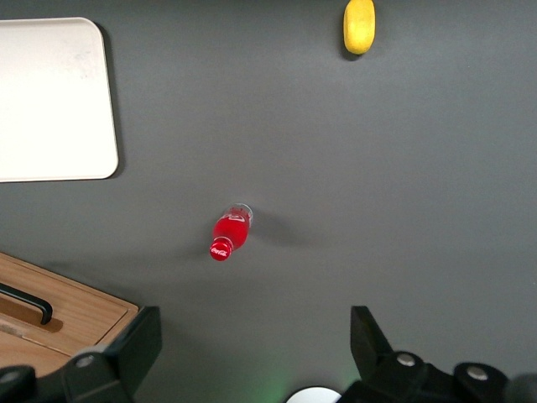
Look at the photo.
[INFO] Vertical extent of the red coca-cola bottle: 7.3 inches
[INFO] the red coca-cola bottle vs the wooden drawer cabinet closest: The red coca-cola bottle
